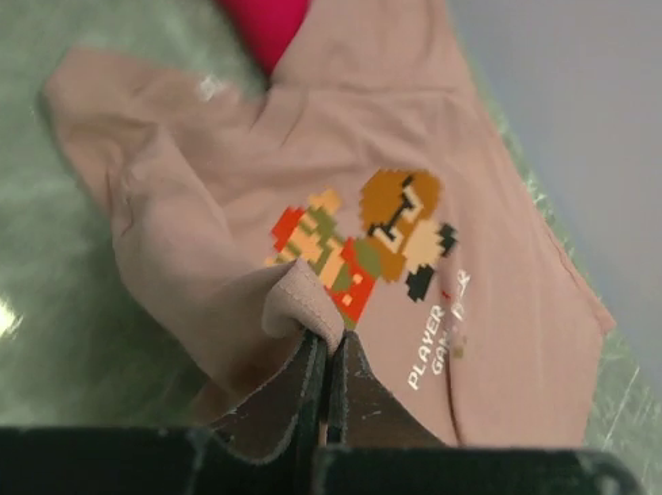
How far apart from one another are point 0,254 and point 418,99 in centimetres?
34.2

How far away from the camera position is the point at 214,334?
0.650 ft

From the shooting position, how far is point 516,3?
0.531m

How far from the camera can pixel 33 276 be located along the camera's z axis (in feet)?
0.898

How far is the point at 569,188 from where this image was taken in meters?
0.628

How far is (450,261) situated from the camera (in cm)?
48.0

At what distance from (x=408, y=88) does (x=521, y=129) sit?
20.9 cm

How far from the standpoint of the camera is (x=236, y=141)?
13.79 inches

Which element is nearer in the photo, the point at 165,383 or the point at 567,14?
the point at 165,383

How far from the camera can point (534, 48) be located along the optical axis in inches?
21.60

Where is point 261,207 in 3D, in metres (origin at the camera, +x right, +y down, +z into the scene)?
(-0.046, -0.027, 0.365)

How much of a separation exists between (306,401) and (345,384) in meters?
0.010

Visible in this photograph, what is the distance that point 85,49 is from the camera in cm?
31.2

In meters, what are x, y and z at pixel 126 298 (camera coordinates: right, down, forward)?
(-0.114, 0.029, 0.301)

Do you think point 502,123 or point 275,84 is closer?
point 275,84

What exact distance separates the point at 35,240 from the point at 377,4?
1.076 ft

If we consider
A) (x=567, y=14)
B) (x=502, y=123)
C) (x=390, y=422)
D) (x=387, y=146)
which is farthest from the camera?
(x=502, y=123)

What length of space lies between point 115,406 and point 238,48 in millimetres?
252

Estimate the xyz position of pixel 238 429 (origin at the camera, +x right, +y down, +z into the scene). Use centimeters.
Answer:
(-1.4, 2.7, 7.8)

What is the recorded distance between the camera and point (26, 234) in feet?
0.904

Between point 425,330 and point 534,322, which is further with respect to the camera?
point 534,322

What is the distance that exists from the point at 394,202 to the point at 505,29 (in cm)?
24.9

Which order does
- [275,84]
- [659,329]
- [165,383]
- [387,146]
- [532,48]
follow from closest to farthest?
[165,383] < [275,84] < [387,146] < [532,48] < [659,329]
